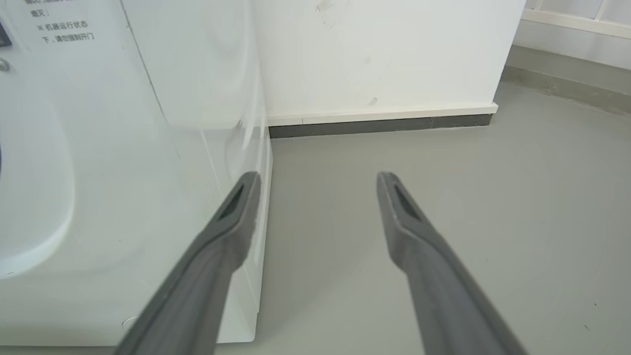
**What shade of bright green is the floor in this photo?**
The floor isn't green; it is grey.

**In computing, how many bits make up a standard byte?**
Eight bits

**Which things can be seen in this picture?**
Gripper fingers, a glossy appliance-like machine, a wall and the floor

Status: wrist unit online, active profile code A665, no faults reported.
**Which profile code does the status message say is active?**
The active profile code is A665.

**I'd like the distance from the camera to the spot at x=534, y=27.**
116.6 centimeters

**For the spot at x=334, y=117 and the spot at x=105, y=290, how much farther from the camera is the first?**
52.1 centimeters

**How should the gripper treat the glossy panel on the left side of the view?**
Keep the fingertips from scraping its smooth surface, and don't force anything open.

**How far does the spot at x=111, y=124 sit from the wall located at x=381, y=30?**
68.0 centimeters

